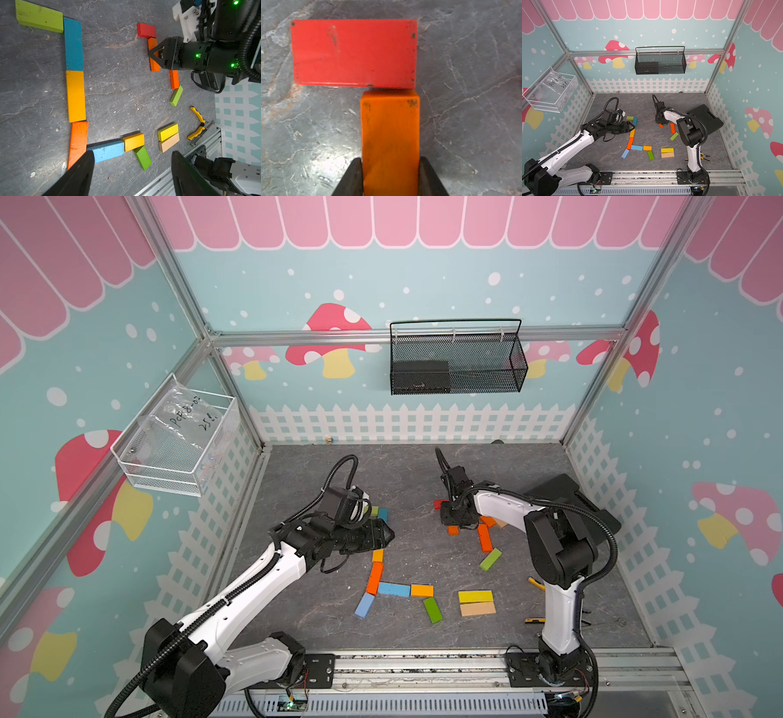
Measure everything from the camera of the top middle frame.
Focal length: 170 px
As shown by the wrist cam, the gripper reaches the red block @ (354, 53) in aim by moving up.
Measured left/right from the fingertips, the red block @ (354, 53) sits 1.9 cm to the left.
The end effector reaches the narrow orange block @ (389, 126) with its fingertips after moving 0.1 cm to the left, 2.9 cm up and 0.1 cm forward.
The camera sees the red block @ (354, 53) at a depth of 8.4 cm.
